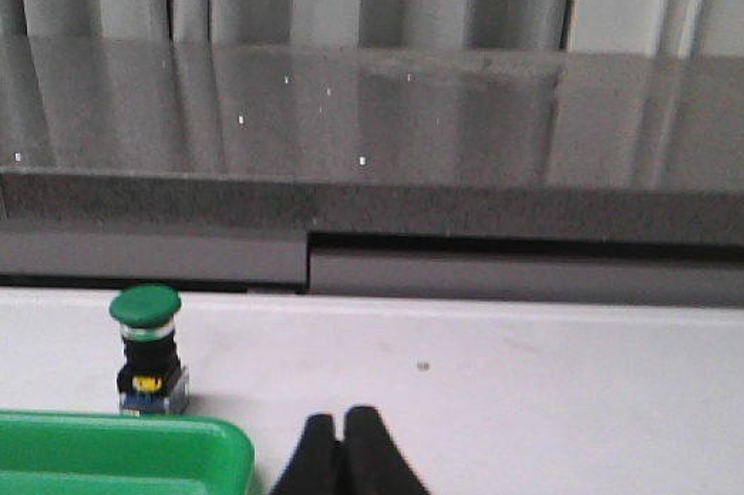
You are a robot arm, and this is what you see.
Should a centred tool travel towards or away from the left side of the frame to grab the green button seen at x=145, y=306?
Towards.
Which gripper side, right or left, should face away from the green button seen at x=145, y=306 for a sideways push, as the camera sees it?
Right.
